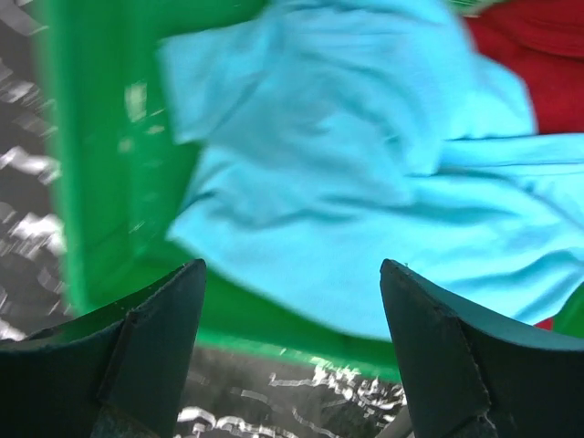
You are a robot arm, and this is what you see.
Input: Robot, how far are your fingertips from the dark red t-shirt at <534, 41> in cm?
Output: From the end effector fingertips to the dark red t-shirt at <534, 41> it is 16.9 centimeters.
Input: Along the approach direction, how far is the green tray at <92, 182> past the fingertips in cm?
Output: Projected onto the approach axis, the distance from the fingertips to the green tray at <92, 182> comes to 7.4 centimeters.
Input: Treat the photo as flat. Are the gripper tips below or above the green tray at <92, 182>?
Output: In the photo, the gripper tips are below the green tray at <92, 182>.
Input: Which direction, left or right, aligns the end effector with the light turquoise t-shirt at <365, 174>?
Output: Horizontally, the light turquoise t-shirt at <365, 174> is offset from the gripper to the right.
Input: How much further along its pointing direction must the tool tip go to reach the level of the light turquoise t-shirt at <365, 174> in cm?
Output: In the pointing direction, the distance still to close between the jaws and the light turquoise t-shirt at <365, 174> is 5.9 centimeters.
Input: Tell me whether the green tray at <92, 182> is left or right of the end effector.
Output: With respect to the fingers, the green tray at <92, 182> is located on the left.
